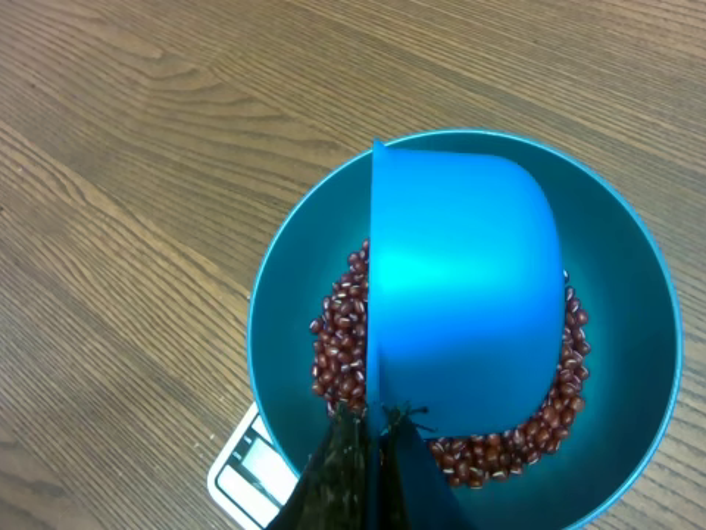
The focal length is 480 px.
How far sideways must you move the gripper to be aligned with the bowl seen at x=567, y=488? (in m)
0.071 m right.
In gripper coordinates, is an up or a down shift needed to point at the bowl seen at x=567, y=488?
It's down in the gripper's frame.
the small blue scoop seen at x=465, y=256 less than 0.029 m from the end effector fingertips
no
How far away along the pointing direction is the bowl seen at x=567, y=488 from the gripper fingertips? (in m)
0.060 m or so.
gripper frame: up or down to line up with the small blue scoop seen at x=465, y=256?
It's up in the gripper's frame.
